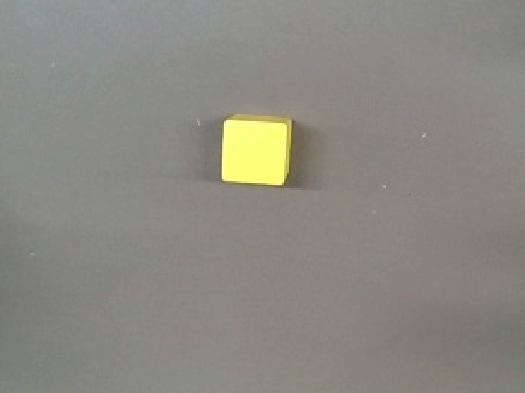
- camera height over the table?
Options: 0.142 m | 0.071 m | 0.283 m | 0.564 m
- 0.564 m
